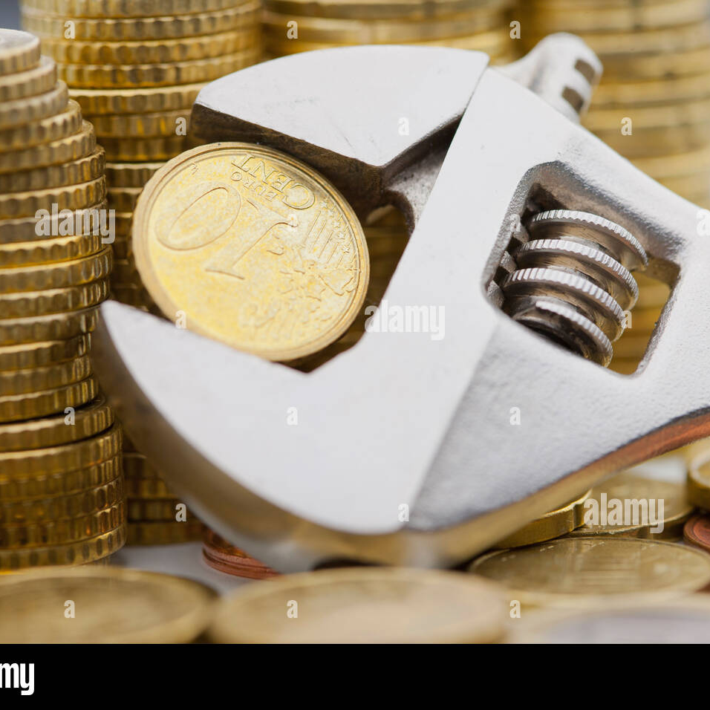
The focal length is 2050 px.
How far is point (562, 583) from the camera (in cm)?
16.3
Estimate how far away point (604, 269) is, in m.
0.169
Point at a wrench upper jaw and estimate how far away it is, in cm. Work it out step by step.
Pixel: (345, 110)
Opposite edges: (191, 119), (469, 99)
Size in the image = √((469 − 191)² + (119 − 99)²) = 279 px
Real size ≈ 2.4 cm
Distance = focal length × real size / size in the image = 2050 × 2.4 / 279 = 17.6 cm
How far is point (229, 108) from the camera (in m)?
0.172
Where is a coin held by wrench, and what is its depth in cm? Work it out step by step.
Pixel: (250, 249)
Opposite edges: (144, 189), (356, 311)
Size in the image = √((356 − 144)² + (311 − 189)²) = 245 px
Real size ≈ 2.0 cm
Distance = focal length × real size / size in the image = 2050 × 2.0 / 245 = 16.7 cm
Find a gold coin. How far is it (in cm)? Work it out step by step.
Pixel: (363, 607)
Opposite edges: (215, 613), (505, 604)
Size in the image = √((505 − 215)² + (613 − 604)²) = 290 px
Real size ≈ 2.1 cm
Distance = focal length × real size / size in the image = 2050 × 2.1 / 290 = 14.8 cm
